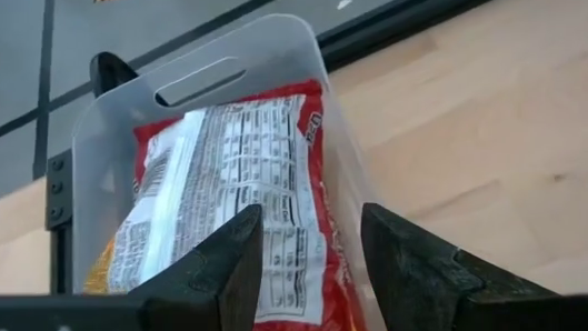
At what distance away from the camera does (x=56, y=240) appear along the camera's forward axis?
0.802ft

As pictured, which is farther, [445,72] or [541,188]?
[445,72]

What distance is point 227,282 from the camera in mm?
63

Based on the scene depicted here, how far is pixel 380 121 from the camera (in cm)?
23.3

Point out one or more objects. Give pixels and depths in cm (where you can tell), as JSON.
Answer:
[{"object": "red-silver packet", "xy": [231, 199], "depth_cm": 14.9}, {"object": "clear tray", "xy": [215, 61]}]

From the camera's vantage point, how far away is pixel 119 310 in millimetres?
34

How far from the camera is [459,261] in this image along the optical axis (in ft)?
0.229

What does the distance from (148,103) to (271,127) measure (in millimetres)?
83

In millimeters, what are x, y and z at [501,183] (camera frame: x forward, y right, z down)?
(200, 113, 10)

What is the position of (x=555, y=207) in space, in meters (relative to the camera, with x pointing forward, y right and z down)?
(0.189, 0.134, 0.021)

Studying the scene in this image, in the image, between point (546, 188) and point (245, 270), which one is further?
point (546, 188)

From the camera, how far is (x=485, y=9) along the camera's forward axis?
0.244 m

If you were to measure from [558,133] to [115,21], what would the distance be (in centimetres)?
201.5

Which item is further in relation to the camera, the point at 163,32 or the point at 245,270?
the point at 163,32

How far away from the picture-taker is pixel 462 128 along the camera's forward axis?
217 millimetres

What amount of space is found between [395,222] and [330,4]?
58.27 inches

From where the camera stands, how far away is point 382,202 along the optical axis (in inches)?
8.20

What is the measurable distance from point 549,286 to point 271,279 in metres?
0.139
